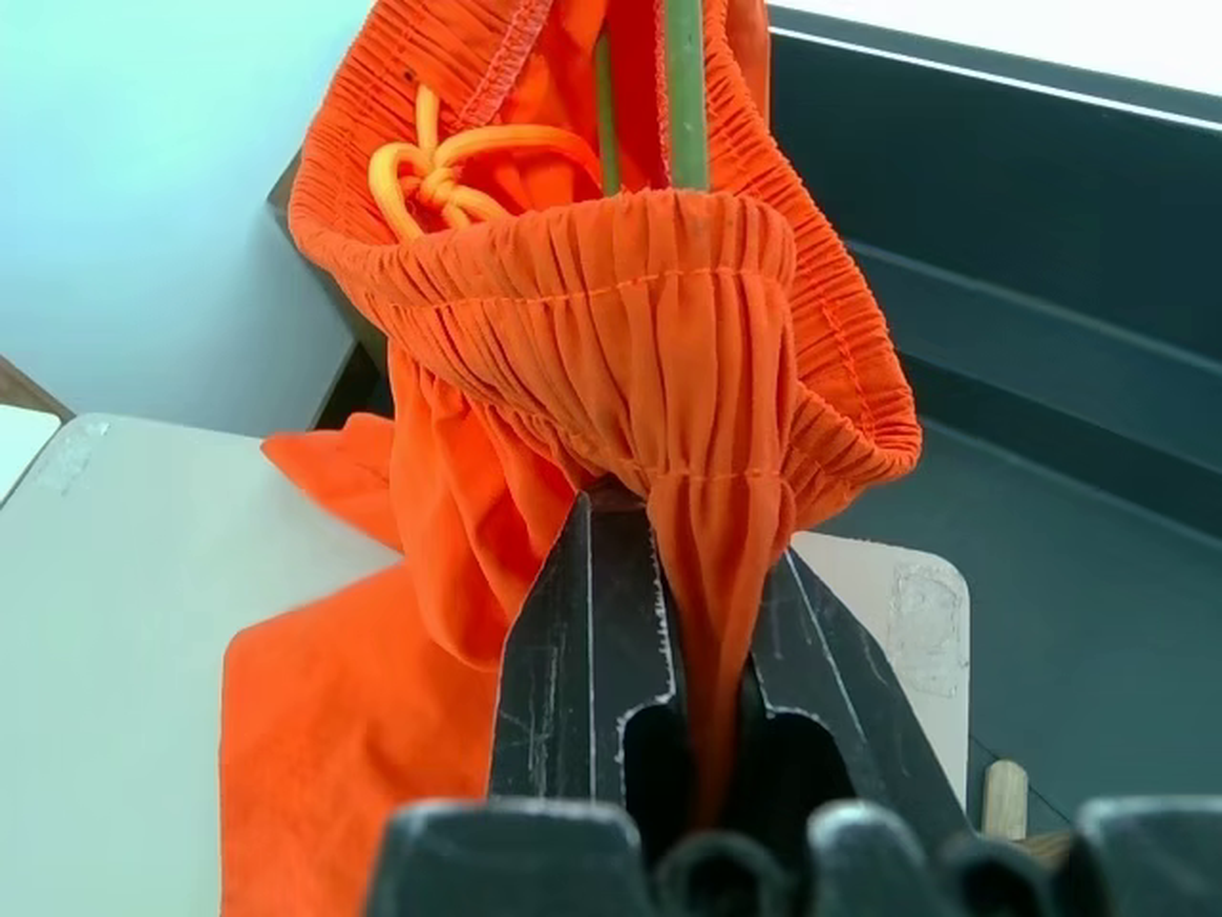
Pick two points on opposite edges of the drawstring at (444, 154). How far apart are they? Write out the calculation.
True span ~ 2.8 cm
Endpoints: (368, 175), (551, 127)
Span in the image = sqrt((551 - 368)**2 + (175 - 127)**2) = 189 px
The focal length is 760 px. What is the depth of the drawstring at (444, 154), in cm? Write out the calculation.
Depth = focal length * true span / span in the image = 760 * 2.8 / 189 = 11.3 cm
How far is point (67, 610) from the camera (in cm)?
34.0
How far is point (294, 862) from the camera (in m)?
0.23
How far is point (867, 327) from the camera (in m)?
0.09
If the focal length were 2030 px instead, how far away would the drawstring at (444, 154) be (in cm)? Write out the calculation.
Depth = focal length * true span / span in the image = 2030 * 2.8 / 189 = 30.1 cm
